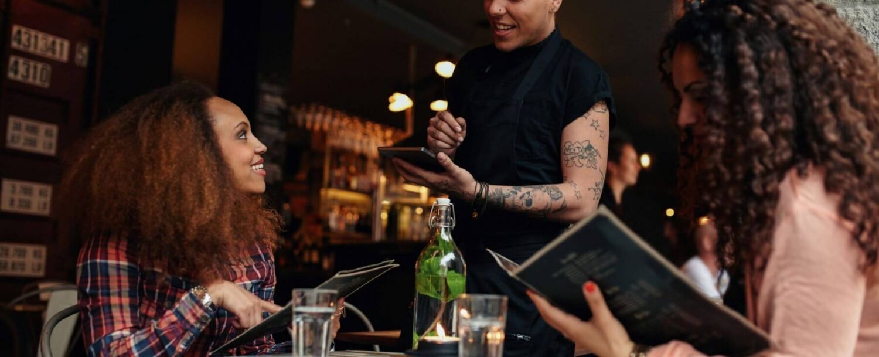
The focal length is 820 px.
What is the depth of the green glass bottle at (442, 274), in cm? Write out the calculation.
Endpoints: (444, 197), (437, 336)
Real size: about 32.0 cm
Size in pixels = sqrt((444 - 437)^2 + (336 - 197)^2) = 139 px
Depth = focal length * real size / size in pixels = 820 * 32.0 / 139 = 188.8 cm
